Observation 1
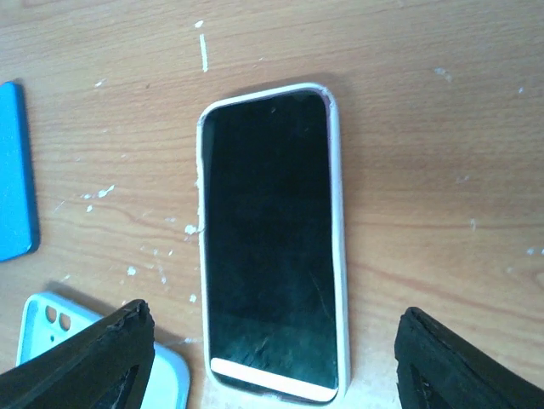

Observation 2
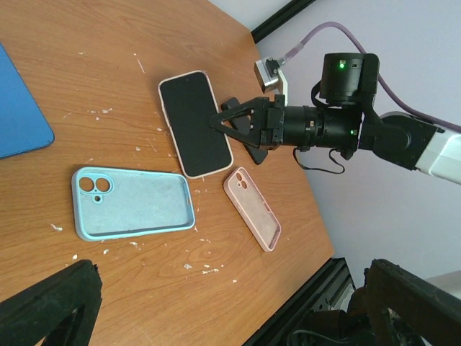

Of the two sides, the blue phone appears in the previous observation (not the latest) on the left.
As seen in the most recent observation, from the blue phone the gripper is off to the right.
